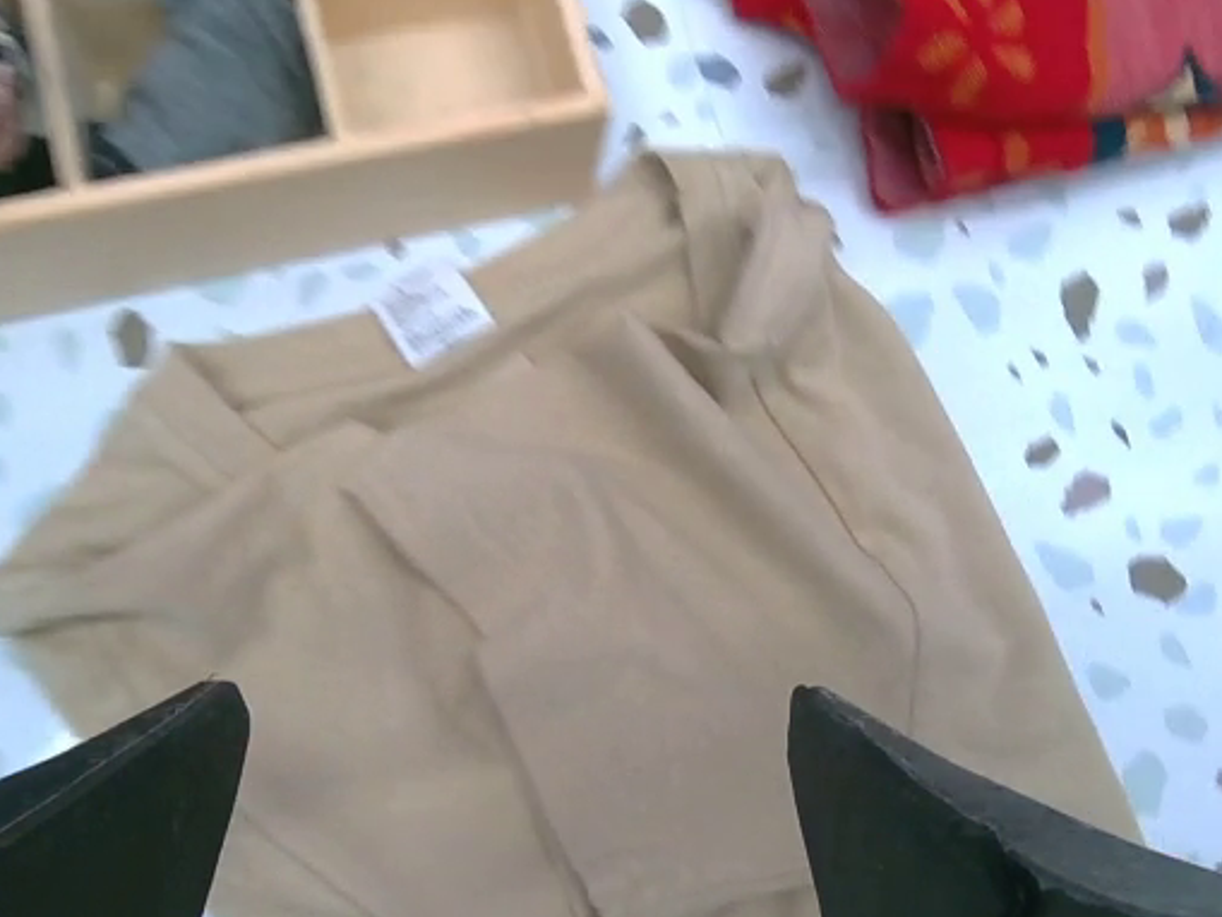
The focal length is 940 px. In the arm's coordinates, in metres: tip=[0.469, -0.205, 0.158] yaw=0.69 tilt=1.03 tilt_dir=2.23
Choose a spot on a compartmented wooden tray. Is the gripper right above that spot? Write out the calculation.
Compartmented wooden tray: at (457, 75)
Going straight down, the gripper lands at: (501, 719)
Offset right in the picture ~ -0.020 m
Offset up in the picture ~ 0.223 m
Picture right, in the arm's axes = (cos(yaw), sin(yaw)) = (cos(0.69), sin(0.69)) = (0.771, 0.637)
Picture up, in the arm's axes = (-sin(yaw), cos(yaw)) = (-0.637, 0.771)
Move = offset right * picture right + offset up * picture up = -0.020 * (0.771, 0.637) + 0.223 * (-0.637, 0.771) = (-0.157, 0.159) m
Target = tip + move = (0.469, -0.205) + (-0.157, 0.159) = (0.312, -0.046) m
Length of the move = sqrt((-0.157)**2 + 0.159**2) = 0.223 m
Lined up (within 0.02 m)? 0.223 >= 0.02, so no
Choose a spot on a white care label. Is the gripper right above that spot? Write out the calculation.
White care label: at (430, 310)
Going straight down, the gripper lands at: (501, 719)
Offset right in the picture ~ -0.026 m
Offset up in the picture ~ 0.133 m
Picture right, in the arm's axes = (cos(yaw), sin(yaw)) = (cos(0.69), sin(0.69)) = (0.771, 0.637)
Picture up, in the arm's axes = (-sin(yaw), cos(yaw)) = (-0.637, 0.771)
Move = offset right * picture right + offset up * picture up = -0.026 * (0.771, 0.637) + 0.133 * (-0.637, 0.771) = (-0.105, 0.086) m
Target = tip + move = (0.469, -0.205) + (-0.105, 0.086) = (0.364, -0.119) m
Length of the move = sqrt((-0.105)**2 + 0.086**2) = 0.136 m
Lined up (within 0.02 m)? 0.136 >= 0.02, so no
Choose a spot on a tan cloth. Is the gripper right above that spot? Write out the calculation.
Tan cloth: at (514, 591)
Going straight down, the gripper lands at: (501, 719)
Offset right in the picture ~ 0.003 m
Offset up in the picture ~ 0.040 m
Picture right, in the arm's axes = (cos(yaw), sin(yaw)) = (cos(0.69), sin(0.69)) = (0.771, 0.637)
Picture up, in the arm's axes = (-sin(yaw), cos(yaw)) = (-0.637, 0.771)
Move = offset right * picture right + offset up * picture up = 0.003 * (0.771, 0.637) + 0.040 * (-0.637, 0.771) = (-0.023, 0.033) m
Target = tip + move = (0.469, -0.205) + (-0.023, 0.033) = (0.446, -0.172) m
Length of the move = sqrt((-0.023)**2 + 0.033**2) = 0.040 m
Lined up (within 0.02 m)? 0.040 >= 0.02, so no
